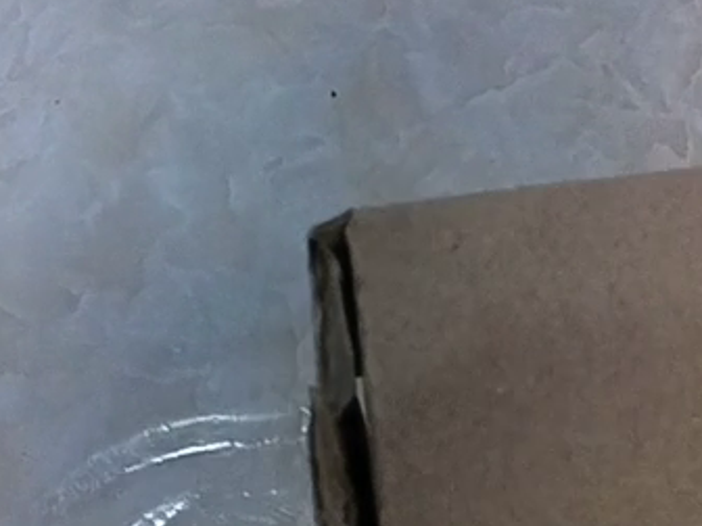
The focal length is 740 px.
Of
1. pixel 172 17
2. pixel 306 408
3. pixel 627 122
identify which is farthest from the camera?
pixel 172 17

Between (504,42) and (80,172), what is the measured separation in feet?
0.444

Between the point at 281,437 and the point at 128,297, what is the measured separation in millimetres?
57

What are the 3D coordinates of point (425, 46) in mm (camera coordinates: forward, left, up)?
(221, -23, 67)

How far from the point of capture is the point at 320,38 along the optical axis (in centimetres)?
22.6

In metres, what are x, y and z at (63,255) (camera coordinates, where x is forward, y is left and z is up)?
(0.197, 0.081, 0.002)

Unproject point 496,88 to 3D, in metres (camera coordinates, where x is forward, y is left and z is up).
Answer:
(0.211, -0.043, 0.052)

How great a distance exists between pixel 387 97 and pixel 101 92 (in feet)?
0.300

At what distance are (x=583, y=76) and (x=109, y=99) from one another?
0.484ft

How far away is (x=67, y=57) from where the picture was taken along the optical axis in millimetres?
233

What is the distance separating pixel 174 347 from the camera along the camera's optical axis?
182 mm

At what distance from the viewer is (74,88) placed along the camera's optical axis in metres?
0.225

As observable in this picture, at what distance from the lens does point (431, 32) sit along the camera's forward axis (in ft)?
0.733

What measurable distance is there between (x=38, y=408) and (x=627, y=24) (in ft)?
0.691

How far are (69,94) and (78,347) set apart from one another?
8.9 cm

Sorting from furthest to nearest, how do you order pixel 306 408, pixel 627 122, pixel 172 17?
pixel 172 17
pixel 627 122
pixel 306 408

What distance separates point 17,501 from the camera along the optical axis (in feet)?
0.545

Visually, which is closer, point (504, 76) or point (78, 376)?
point (78, 376)

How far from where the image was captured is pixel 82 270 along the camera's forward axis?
19.4 centimetres

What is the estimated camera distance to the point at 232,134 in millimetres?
211

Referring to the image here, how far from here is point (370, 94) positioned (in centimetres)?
21.4

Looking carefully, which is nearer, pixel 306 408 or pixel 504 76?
pixel 306 408
